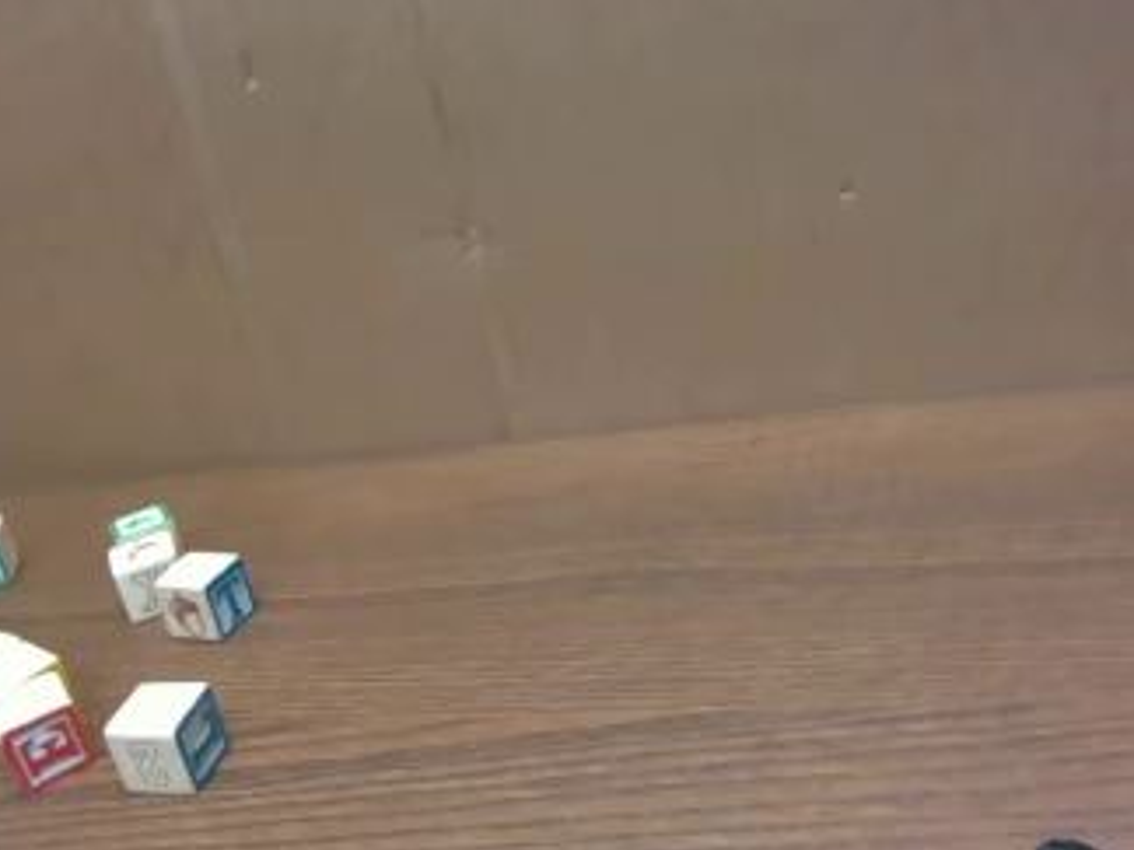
gripper opening for the bird cube at (169, 729): 4.4 cm
distance camera to the bird cube at (169, 729): 41.6 cm
